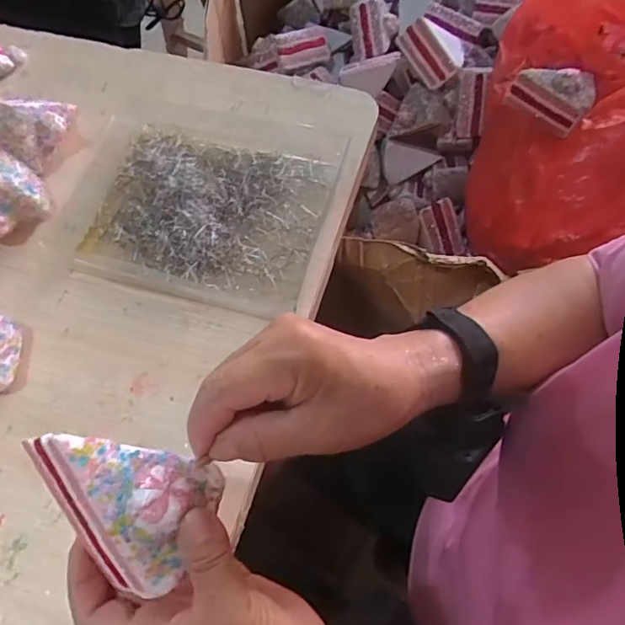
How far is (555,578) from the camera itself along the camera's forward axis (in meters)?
0.268

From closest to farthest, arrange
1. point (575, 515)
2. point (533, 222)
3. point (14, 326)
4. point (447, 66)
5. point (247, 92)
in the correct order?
point (575, 515)
point (14, 326)
point (247, 92)
point (533, 222)
point (447, 66)

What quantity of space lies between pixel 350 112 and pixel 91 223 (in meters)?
0.267

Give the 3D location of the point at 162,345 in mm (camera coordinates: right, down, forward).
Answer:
(-118, 26, 419)

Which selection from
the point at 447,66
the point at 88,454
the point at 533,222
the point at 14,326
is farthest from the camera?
the point at 447,66

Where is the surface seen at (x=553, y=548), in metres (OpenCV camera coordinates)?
(0.124, 0.122, 0.275)

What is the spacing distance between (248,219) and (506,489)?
0.949ft

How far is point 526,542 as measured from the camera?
290 millimetres

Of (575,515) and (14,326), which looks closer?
(575,515)

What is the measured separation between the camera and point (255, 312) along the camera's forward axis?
42.8 cm

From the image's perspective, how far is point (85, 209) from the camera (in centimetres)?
47.5

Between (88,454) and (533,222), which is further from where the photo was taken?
(533,222)

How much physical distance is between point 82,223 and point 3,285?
8.3 cm

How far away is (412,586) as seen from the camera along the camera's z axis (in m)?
0.450

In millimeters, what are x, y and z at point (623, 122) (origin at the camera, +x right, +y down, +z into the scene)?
(364, -222, 623)

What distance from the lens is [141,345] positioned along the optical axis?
1.378 feet

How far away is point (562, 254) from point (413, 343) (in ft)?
1.516

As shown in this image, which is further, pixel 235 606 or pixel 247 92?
pixel 247 92

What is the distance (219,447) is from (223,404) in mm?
26

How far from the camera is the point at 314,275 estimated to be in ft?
1.463

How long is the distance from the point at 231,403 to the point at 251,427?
17 mm

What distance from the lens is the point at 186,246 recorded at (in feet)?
1.429

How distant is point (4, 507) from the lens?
14.50 inches
